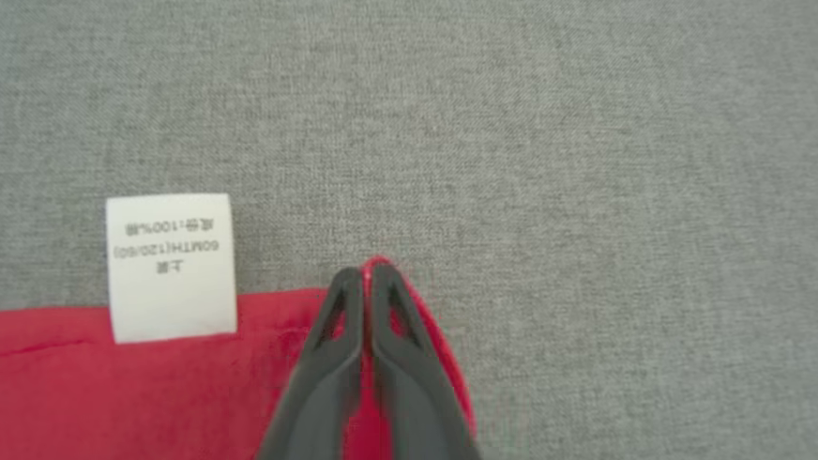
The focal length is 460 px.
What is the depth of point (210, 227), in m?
0.100
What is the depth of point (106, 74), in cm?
12.9
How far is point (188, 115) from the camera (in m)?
0.128
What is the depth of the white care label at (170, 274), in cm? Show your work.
True size ≈ 3.2 cm
Edge pixels: (167, 195), (174, 337)
Size in the image = √((174 − 167)² + (337 − 195)²) = 142 px
Distance from the camera = focal length × true size ÷ size in the image = 460 × 3.2 ÷ 142 = 10.4 cm
